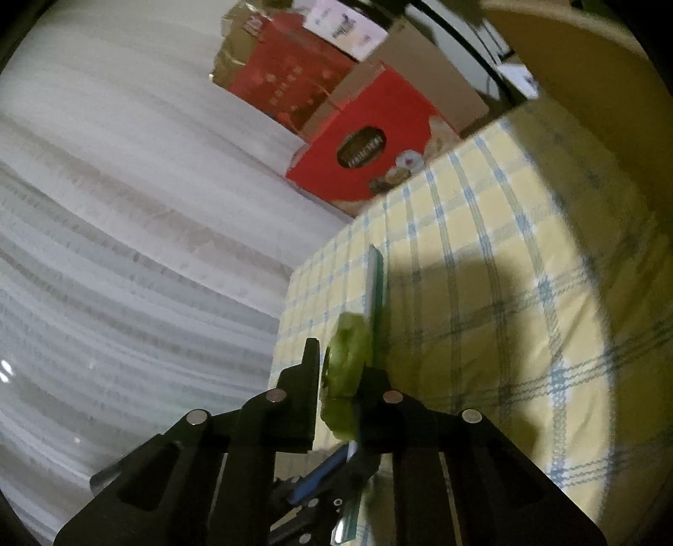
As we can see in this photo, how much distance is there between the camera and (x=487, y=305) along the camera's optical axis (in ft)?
0.418

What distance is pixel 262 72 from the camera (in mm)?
414

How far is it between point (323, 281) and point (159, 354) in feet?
1.081

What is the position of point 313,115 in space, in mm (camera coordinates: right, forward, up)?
(-36, 493, 363)

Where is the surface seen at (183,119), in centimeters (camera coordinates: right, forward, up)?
(-27.7, 36.4, 30.3)

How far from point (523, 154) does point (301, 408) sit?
0.206 m

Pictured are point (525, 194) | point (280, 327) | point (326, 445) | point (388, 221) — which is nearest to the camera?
point (525, 194)

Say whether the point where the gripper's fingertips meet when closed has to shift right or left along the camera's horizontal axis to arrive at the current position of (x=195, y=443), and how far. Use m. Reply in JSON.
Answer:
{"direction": "left", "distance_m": 0.040}

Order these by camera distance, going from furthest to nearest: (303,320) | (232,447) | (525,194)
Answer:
(303,320) → (525,194) → (232,447)

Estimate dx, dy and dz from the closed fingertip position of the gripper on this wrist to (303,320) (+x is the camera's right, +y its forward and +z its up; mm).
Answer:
(-34, 186, -15)

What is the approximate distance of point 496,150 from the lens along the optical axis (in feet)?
0.504

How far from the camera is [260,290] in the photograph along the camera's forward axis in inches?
15.38

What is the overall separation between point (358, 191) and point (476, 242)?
1.435 ft

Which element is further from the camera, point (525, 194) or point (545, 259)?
point (525, 194)

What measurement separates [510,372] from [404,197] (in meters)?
0.186

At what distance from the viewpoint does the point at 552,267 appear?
0.098 meters

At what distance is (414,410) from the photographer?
7.2 cm

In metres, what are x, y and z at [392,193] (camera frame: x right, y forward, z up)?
(0.066, 0.258, 0.090)

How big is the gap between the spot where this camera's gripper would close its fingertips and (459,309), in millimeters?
81

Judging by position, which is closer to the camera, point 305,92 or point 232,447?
point 232,447

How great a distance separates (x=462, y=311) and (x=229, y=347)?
0.420 metres

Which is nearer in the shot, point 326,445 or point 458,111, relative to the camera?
point 326,445

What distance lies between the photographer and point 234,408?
1.489 feet

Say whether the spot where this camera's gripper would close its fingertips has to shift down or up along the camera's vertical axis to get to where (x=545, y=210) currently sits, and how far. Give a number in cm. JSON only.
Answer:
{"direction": "up", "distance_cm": 7.7}

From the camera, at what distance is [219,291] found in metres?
0.361

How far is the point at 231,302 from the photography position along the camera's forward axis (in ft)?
1.296

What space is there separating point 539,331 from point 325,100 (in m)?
0.556
